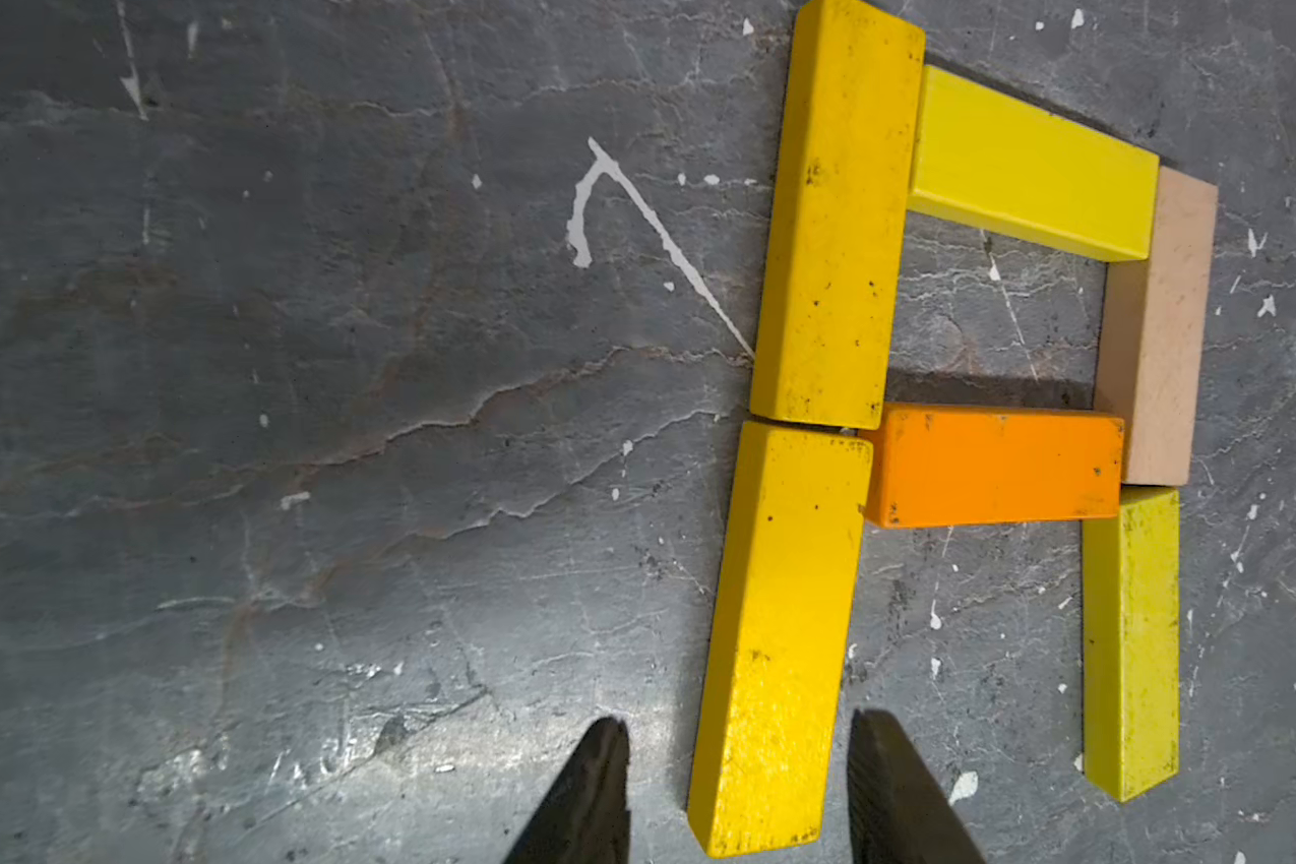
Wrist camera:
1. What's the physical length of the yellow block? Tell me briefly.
Measured end to end, the yellow block is approximately 91 mm.
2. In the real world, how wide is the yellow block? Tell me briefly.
The breadth of the yellow block is about 32 mm.
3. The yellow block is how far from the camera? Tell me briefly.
In camera coordinates, the yellow block has a depth of 154 mm.
